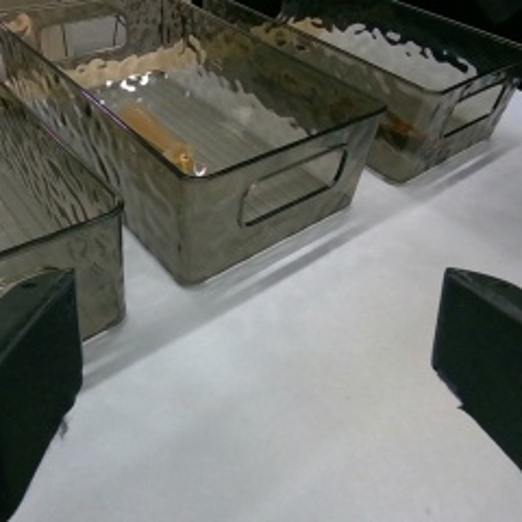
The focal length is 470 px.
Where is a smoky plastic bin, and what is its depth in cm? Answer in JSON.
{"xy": [222, 133], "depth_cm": 39.8}
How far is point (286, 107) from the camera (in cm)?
35.7
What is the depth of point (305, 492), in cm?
19.6
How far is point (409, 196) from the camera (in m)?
0.356
